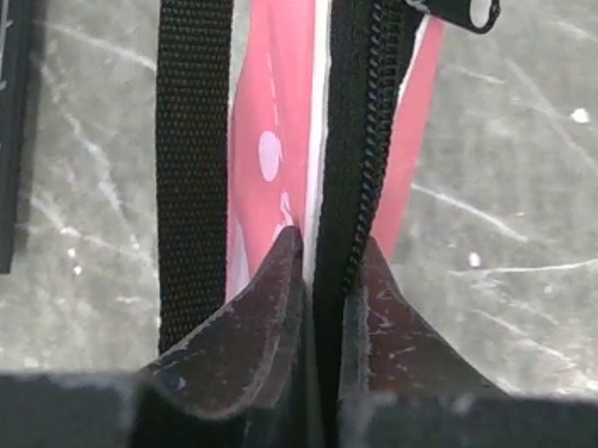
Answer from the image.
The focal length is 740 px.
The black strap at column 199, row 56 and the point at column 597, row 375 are thirty-four centimetres apart.
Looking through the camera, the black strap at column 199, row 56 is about sixteen centimetres away.
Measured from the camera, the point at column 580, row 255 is forty-two centimetres away.
